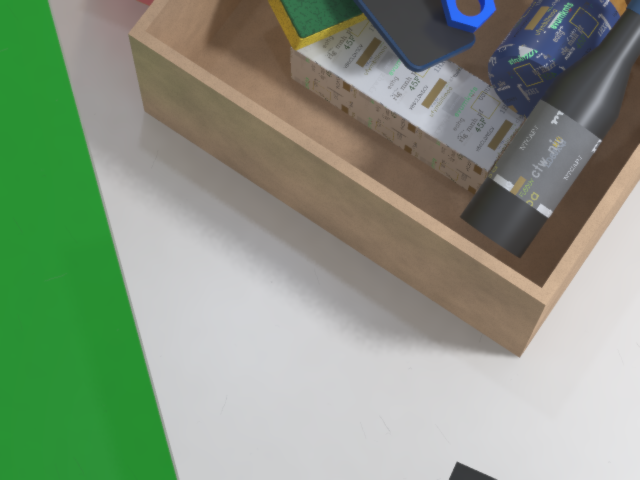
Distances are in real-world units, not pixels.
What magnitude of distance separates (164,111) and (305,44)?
5.48 inches

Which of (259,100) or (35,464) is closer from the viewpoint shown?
(259,100)

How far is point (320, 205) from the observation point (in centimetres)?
155.9

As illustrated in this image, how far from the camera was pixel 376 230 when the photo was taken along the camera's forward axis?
4.992ft

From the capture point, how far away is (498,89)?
155.0 centimetres

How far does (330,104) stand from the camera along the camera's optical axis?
1.645 metres

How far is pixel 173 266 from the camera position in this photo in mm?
1600

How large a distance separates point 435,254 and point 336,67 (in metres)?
0.205

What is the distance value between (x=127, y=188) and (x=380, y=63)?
25.0 cm

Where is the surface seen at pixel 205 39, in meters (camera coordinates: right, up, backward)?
(-0.103, 0.180, -1.645)

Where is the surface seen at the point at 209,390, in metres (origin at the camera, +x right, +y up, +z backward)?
(-0.094, -0.129, -1.568)

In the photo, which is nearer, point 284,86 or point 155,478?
point 284,86

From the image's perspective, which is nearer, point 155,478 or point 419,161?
point 419,161

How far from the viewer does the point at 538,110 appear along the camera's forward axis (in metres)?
1.469

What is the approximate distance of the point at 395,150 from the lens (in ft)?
5.357

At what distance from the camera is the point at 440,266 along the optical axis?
4.915 ft

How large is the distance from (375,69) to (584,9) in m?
0.185
